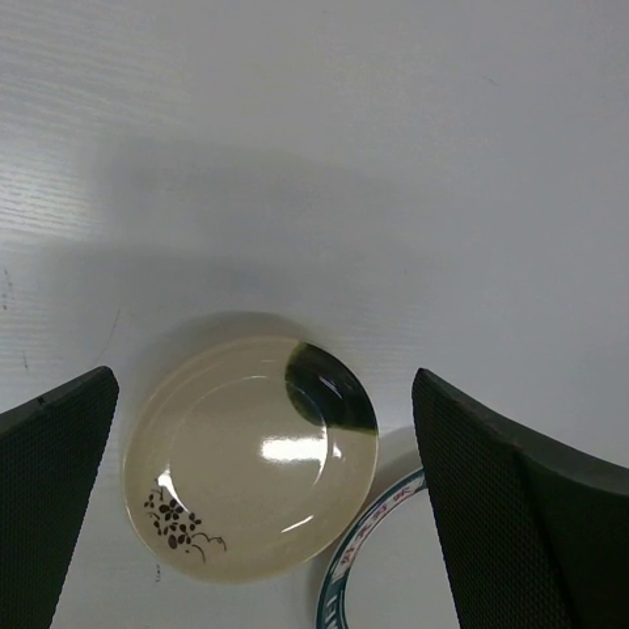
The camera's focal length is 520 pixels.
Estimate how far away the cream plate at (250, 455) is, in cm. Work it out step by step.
Actual size ≈ 14.8 cm
Opposite edges: (155, 554), (344, 366)
Size in the image = √((344 - 155)² + (554 - 366)²) = 267 px
Distance from the camera = focal length × actual size / size in the image = 520 × 14.8 / 267 = 28.8 cm
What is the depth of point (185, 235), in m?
0.27
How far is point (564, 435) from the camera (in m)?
0.38
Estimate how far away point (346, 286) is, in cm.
30.2
